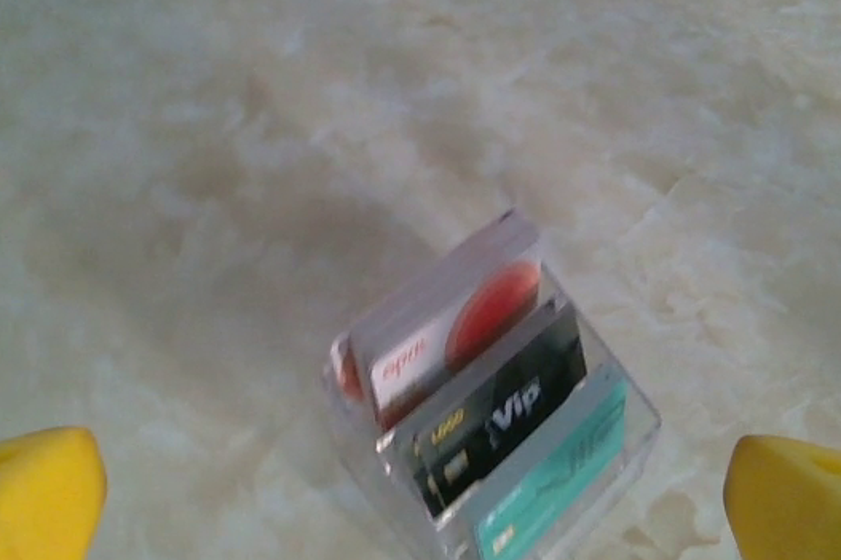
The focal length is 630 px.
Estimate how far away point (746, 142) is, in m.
0.400
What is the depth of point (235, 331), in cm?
28.8
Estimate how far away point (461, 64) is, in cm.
39.0
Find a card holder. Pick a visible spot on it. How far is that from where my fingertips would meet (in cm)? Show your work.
Where the fingertips would meet: pixel (414, 464), depth: about 9.4 cm
Card holder: pixel (485, 549), depth: about 22.8 cm
Forward = object depth - fingertip depth = 22.8 - 9.4 = 13.4 cm
Right of the fingertips: about 2.7 cm
Down from the fingertips: about 8.1 cm
Distance = sqrt(forward^2 + right^2 + down^2) = sqrt(13.4^2 + 2.7^2 + 8.1^2) = 15.9 cm
